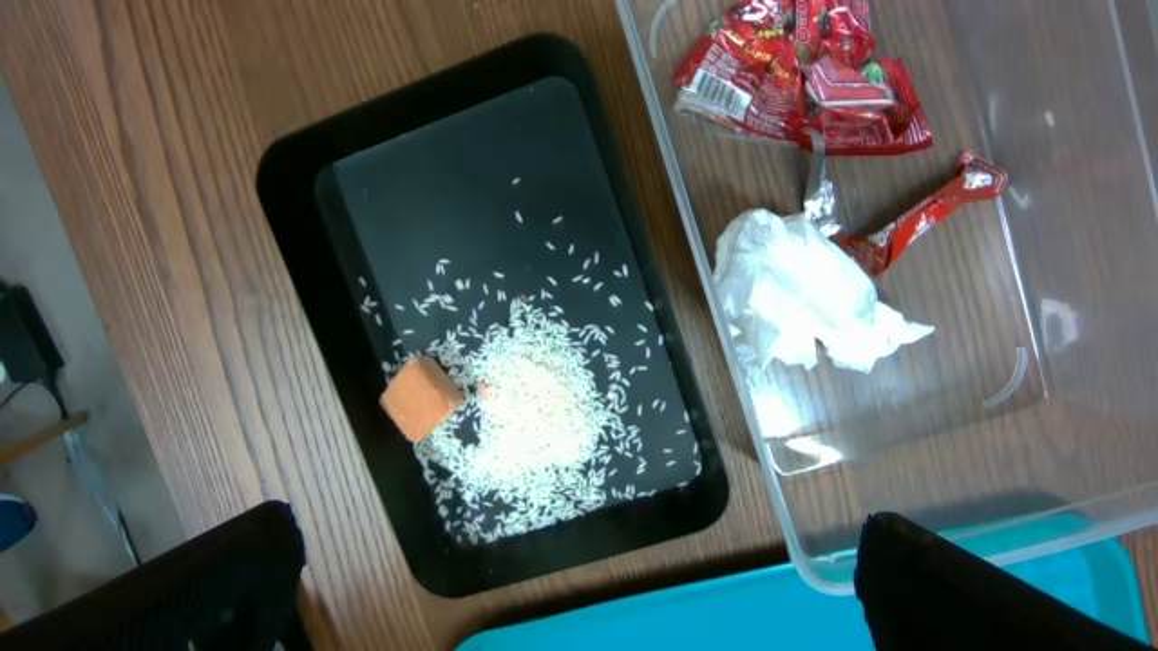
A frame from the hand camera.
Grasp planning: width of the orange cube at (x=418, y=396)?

To grasp the orange cube at (x=418, y=396), the gripper must open about 1.6 inches.

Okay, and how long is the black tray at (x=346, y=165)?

At its longest, the black tray at (x=346, y=165) measures roughly 10.9 inches.

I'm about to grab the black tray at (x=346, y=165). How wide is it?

The real width of the black tray at (x=346, y=165) is roughly 7.4 inches.

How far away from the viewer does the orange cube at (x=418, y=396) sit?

Seen from the camera, the orange cube at (x=418, y=396) lies at a depth of 13.1 inches.

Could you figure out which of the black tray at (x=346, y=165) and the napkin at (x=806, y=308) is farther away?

Of the black tray at (x=346, y=165) and the napkin at (x=806, y=308), the one farther from the camera is the black tray.

